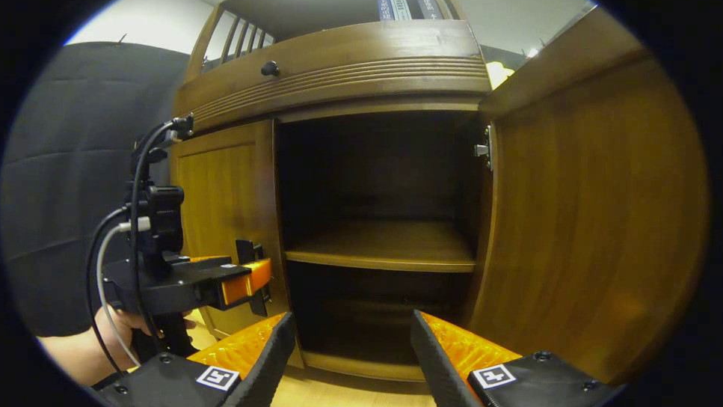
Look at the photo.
Prompt: How far does the camera sit from the bare shelf at x=388, y=244 (mm)?
Response: Approximately 388 millimeters.

Prompt: Going by depth from the camera, is the wooden shoe cabinet at x=351, y=68 the nearer one relative to pixel x=271, y=239? Reply YES or NO.
Response: YES

Prompt: Under 150 millimeters from the camera, pixel x=356, y=250? Reply YES or NO.
Response: NO

Prompt: Using depth, how far is the wooden shoe cabinet at x=351, y=68 from the bare shelf at x=388, y=244 (mm)?
Response: My estimate is 307 millimeters.

Prompt: I need to know: is pixel x=286, y=78 nearer the camera than pixel x=255, y=224 is? Reply YES or NO.
Response: YES

Prompt: Depth reading at pixel x=256, y=49 (mm)?
Response: Its depth is about 589 millimeters.

Prompt: Compute the depth of pixel x=181, y=78 in camera coordinates. Report lengths in mm.
Response: Close to 818 millimeters.

Prompt: Distance between pixel x=256, y=49 and pixel x=368, y=329 please
Report lengths in mm.
Response: It's about 1024 millimeters.

